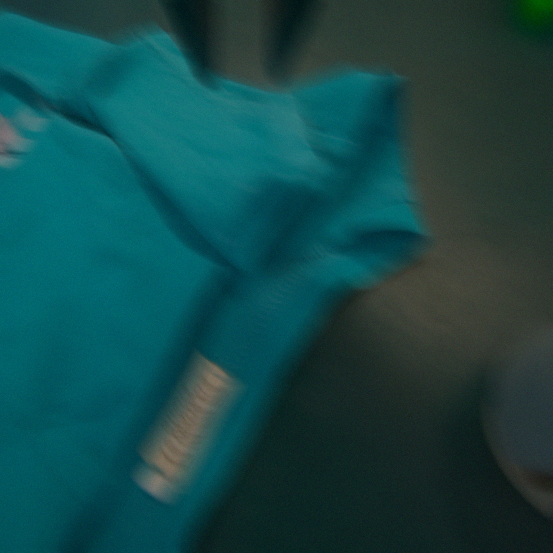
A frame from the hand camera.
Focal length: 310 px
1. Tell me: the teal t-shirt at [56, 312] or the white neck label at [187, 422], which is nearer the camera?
the white neck label
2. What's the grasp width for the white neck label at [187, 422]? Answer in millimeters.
16 millimeters
